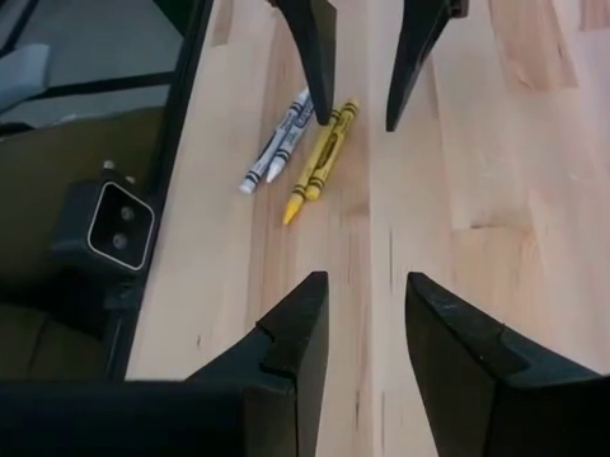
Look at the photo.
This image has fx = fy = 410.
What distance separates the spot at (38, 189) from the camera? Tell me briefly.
From the lens, the spot at (38, 189) is about 518 mm away.
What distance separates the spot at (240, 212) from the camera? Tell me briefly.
From the lens, the spot at (240, 212) is about 266 mm away.
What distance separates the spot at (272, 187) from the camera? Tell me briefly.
From the lens, the spot at (272, 187) is about 268 mm away.
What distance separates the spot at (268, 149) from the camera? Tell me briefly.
From the lens, the spot at (268, 149) is about 274 mm away.
